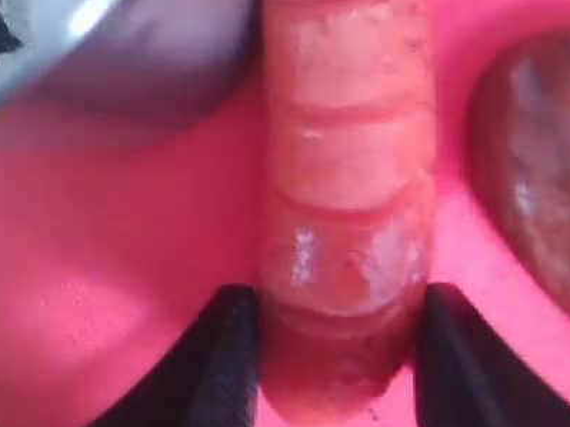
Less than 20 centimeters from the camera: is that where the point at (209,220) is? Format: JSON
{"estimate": true}
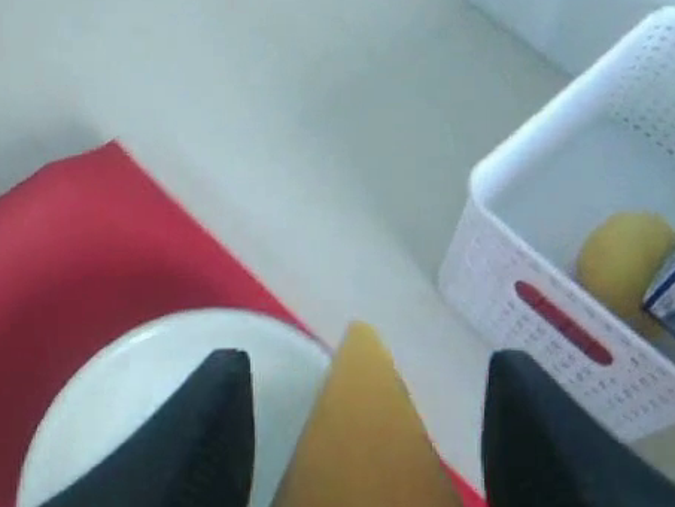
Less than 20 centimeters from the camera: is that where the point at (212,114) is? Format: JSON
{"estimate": false}
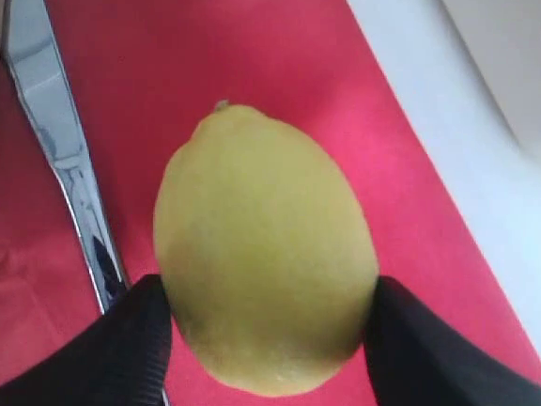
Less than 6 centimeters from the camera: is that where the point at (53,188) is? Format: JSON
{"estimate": false}
